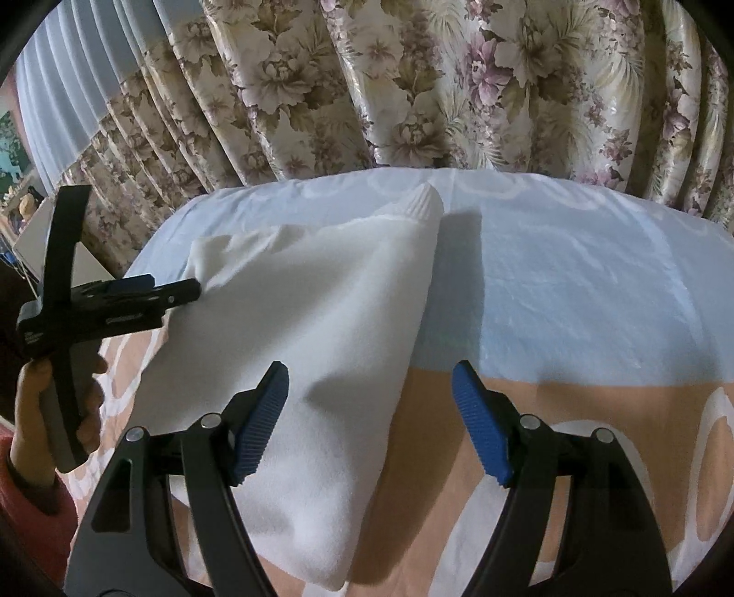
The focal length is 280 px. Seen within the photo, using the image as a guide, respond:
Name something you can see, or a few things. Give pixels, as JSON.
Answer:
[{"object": "pale blue curtain", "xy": [69, 106]}]

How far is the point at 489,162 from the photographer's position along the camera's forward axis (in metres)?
0.390

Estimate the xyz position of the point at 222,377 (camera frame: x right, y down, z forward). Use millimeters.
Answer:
(-103, 60, 178)

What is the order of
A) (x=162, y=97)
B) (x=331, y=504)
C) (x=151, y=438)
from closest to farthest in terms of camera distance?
1. (x=151, y=438)
2. (x=331, y=504)
3. (x=162, y=97)

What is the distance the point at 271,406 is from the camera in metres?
0.096

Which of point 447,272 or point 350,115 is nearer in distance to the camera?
point 447,272

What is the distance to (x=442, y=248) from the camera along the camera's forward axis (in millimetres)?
234

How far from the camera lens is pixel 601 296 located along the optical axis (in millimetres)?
164

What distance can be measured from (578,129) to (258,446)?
56.4 centimetres

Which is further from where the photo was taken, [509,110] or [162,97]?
[162,97]

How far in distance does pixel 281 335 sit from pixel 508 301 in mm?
162

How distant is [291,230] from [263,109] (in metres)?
0.378

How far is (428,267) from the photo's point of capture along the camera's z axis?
7.56 inches

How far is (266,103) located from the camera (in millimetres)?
425

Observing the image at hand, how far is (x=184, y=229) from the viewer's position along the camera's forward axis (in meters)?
0.388

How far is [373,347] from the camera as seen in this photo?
0.153 meters

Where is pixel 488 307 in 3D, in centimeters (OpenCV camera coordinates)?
(8.7, 1.0, 18.9)

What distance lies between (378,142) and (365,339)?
455 mm
